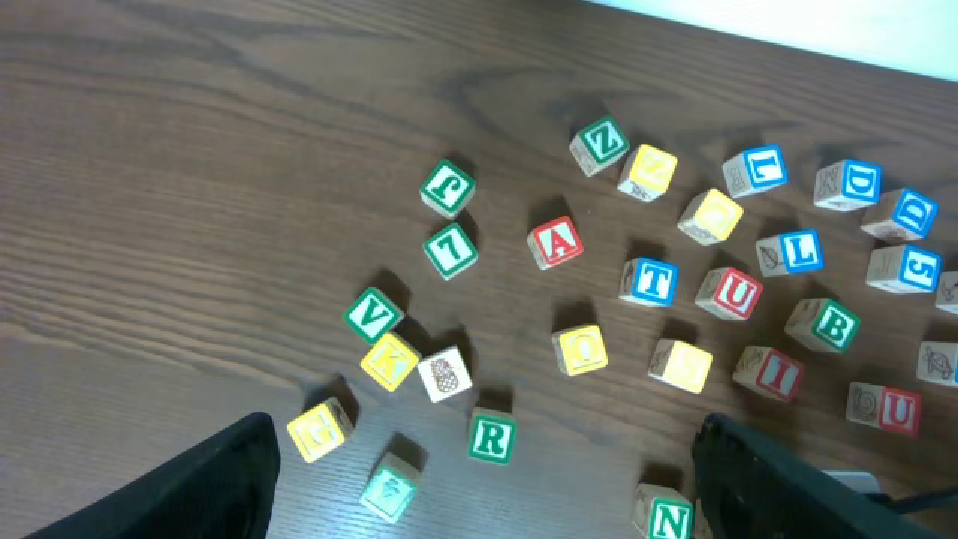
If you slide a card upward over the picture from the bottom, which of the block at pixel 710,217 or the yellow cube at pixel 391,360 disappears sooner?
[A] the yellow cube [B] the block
[A] the yellow cube
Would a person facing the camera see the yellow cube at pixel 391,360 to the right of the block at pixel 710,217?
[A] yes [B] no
[A] yes
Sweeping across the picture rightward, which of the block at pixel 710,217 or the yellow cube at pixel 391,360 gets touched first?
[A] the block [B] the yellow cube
[B] the yellow cube
